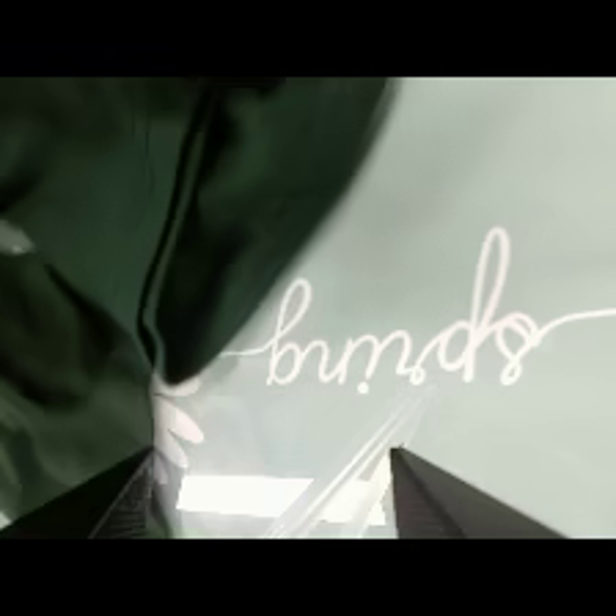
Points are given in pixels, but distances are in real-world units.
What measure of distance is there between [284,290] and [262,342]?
0.084ft

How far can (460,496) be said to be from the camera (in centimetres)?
15.5

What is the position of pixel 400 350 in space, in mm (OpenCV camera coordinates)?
(46, 3, 217)

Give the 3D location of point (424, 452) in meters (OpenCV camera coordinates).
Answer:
(0.057, 0.040, 0.227)

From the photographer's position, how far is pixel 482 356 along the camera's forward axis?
7.95 inches

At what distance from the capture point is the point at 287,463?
265 mm

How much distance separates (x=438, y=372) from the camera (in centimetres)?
21.2

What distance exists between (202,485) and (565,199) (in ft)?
0.660

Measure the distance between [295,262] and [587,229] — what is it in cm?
9.5

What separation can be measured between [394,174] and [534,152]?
41 mm

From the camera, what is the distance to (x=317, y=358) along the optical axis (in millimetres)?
238

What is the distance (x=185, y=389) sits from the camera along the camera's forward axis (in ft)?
0.930

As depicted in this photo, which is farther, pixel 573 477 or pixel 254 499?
pixel 254 499

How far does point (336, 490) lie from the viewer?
25.6cm

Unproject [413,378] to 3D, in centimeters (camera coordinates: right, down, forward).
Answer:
(5.1, 1.2, 21.8)

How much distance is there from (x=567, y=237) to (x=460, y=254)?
3.0 centimetres

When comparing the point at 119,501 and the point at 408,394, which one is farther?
the point at 408,394

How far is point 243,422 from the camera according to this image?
0.887 feet

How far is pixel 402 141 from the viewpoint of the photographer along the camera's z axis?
0.628 feet

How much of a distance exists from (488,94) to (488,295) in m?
0.058
